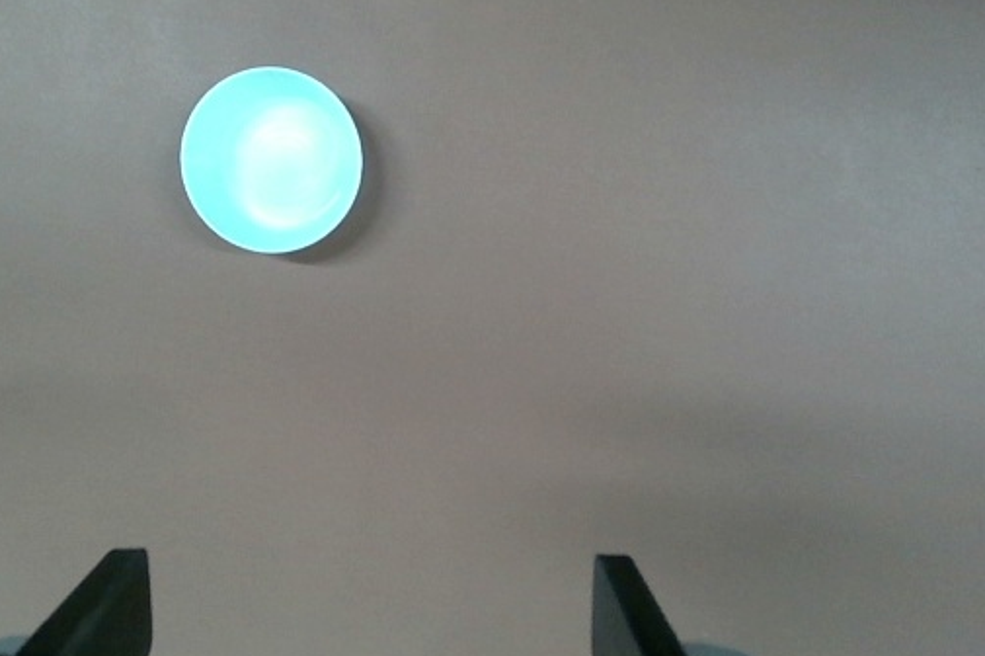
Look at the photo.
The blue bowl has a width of 0.122 m.
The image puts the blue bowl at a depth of 0.531 m.
